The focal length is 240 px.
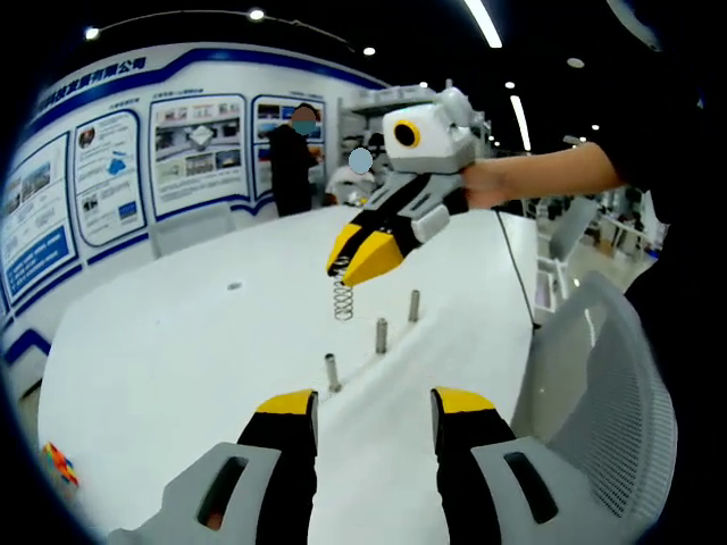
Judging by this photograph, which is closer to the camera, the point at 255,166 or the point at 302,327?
the point at 302,327

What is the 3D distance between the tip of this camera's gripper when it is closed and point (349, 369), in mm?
207

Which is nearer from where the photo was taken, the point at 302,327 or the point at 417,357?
the point at 417,357

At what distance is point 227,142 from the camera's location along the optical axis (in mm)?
1659

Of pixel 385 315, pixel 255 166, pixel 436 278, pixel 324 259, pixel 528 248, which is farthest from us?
pixel 255 166

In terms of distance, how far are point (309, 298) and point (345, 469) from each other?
344 mm

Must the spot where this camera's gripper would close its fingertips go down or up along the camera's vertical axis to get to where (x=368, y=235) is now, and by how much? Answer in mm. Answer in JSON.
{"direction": "up", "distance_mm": 95}

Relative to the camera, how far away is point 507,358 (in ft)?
1.020

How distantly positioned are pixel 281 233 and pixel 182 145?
5.184 feet

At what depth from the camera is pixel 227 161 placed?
68.59 inches

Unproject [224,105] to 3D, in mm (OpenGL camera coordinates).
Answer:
(-1309, 1566, -1456)

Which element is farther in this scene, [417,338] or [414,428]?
[417,338]

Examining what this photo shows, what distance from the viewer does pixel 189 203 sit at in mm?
1585

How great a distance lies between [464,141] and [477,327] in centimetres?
31.1

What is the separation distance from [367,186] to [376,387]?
1.553m

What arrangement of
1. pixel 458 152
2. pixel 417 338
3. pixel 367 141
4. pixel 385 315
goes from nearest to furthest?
pixel 458 152
pixel 417 338
pixel 385 315
pixel 367 141

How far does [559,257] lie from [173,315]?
1.472 metres

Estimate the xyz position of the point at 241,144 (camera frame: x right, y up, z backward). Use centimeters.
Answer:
(-119.9, 125.3, -177.7)

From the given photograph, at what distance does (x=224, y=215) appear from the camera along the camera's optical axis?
964mm

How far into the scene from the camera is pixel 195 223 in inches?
33.84

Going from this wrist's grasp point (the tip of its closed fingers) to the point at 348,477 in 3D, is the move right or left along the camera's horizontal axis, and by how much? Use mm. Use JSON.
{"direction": "left", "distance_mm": 24}

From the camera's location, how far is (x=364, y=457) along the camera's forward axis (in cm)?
19.5

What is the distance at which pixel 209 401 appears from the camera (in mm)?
234

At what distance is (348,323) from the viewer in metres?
0.403

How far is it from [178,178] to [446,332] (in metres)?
2.220

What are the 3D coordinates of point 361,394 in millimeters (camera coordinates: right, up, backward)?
(-9, -142, -271)

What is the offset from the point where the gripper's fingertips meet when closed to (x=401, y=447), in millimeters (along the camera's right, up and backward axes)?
(30, -118, -89)
